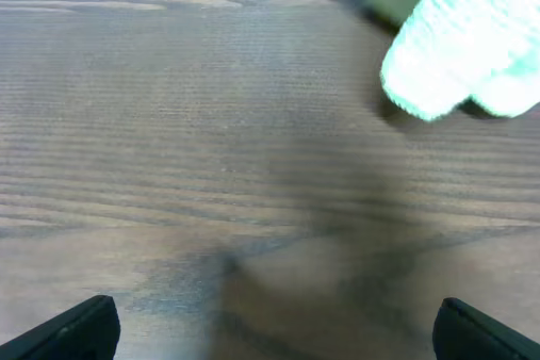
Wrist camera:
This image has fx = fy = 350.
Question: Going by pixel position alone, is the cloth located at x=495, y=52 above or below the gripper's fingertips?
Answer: Above.

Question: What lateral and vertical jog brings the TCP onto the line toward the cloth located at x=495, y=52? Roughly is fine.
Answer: 93 mm to the right / 62 mm up.

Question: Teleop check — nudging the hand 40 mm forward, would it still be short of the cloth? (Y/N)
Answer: Y.

